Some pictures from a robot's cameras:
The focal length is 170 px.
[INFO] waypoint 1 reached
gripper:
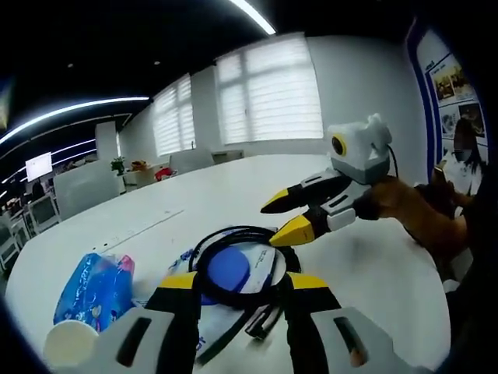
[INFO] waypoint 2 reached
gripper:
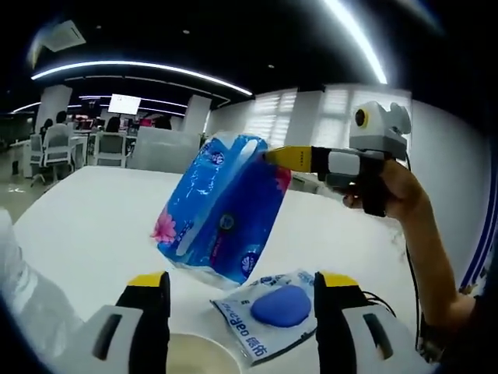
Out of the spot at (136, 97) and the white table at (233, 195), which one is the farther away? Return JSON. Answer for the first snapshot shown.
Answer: {"answer": "spot at (136, 97)"}
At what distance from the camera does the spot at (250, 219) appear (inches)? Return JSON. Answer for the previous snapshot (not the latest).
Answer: {"answer_in": 13.4}
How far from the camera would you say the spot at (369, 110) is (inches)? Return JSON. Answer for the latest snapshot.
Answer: {"answer_in": 5.1}
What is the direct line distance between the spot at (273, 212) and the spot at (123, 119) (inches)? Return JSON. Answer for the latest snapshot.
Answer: {"answer_in": 131.2}
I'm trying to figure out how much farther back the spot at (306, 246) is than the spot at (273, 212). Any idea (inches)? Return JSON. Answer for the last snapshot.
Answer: {"answer_in": 11.9}
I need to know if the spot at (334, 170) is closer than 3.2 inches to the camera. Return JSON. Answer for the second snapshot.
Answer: {"answer": false}
